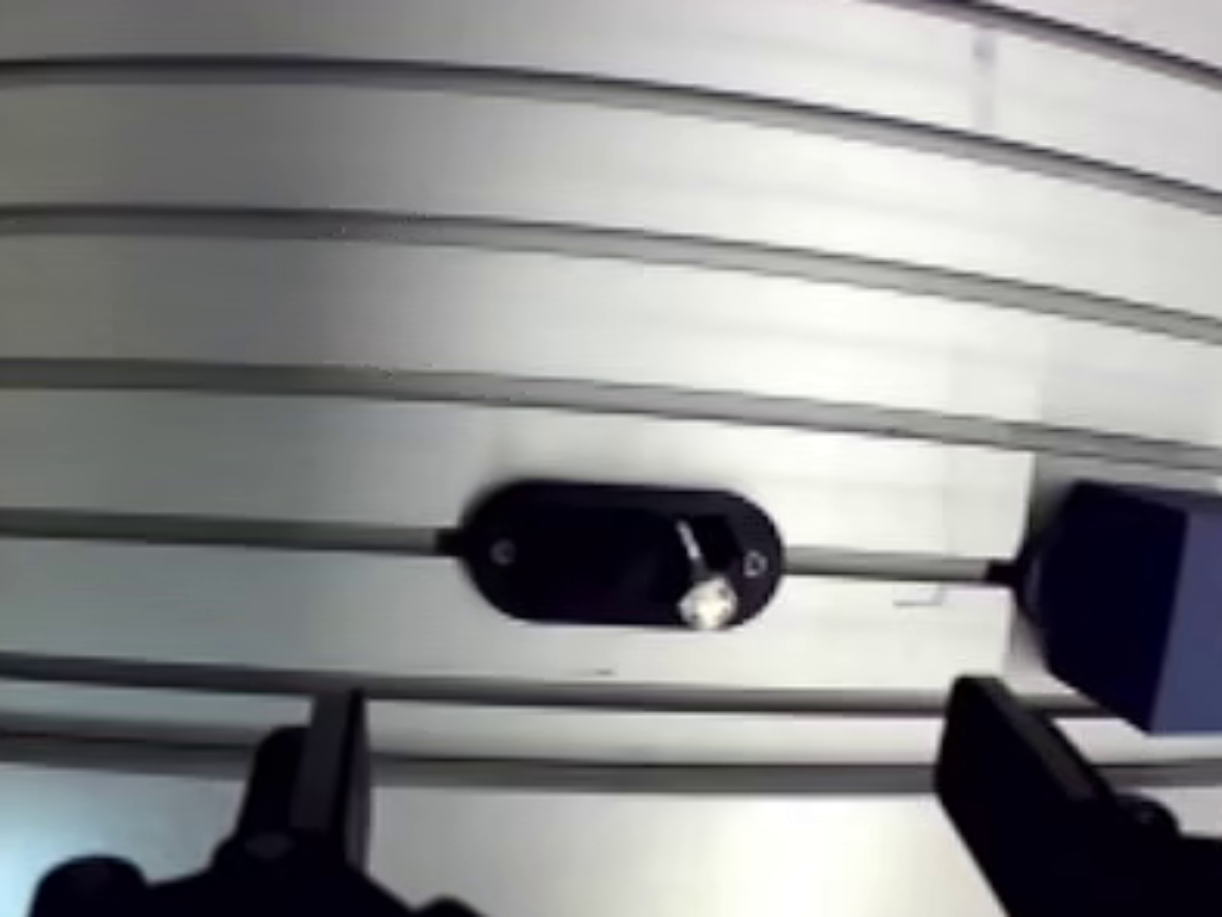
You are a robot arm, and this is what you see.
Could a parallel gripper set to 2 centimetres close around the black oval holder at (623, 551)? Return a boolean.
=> false
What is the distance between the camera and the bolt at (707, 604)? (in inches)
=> 14.5 inches
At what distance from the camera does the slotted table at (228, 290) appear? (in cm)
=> 36.5 centimetres
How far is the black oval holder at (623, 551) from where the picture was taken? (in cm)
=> 37.5 centimetres
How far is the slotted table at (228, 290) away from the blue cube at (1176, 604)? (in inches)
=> 12.6 inches
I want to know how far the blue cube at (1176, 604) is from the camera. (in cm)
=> 33.1 centimetres
